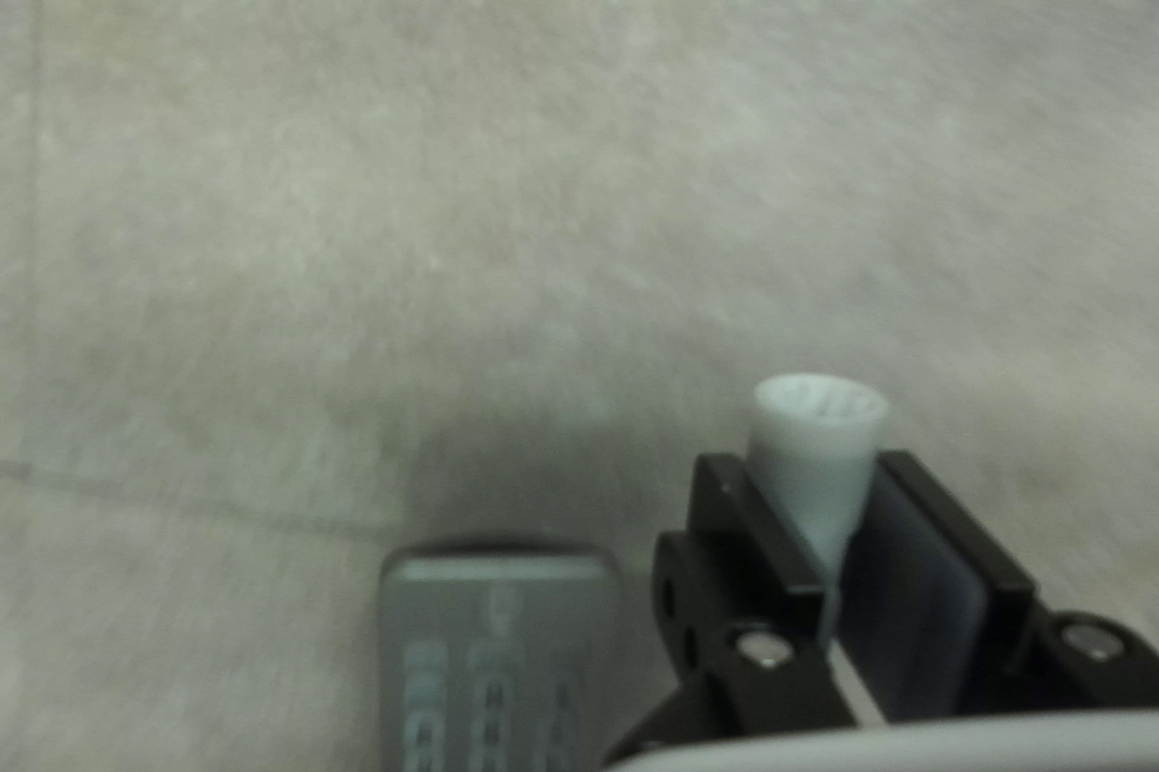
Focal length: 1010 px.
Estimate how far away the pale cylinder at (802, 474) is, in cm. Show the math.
True span ≈ 1.8 cm
Edges: (746, 461), (867, 491)
Span in the image = √((867 − 746)² + (491 − 461)²) = 125 px
Depth = focal length × true span / span in the image = 1010 × 1.8 / 125 = 14.5 cm
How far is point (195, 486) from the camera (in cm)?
20.3
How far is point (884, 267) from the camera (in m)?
0.183
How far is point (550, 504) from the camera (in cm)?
20.9
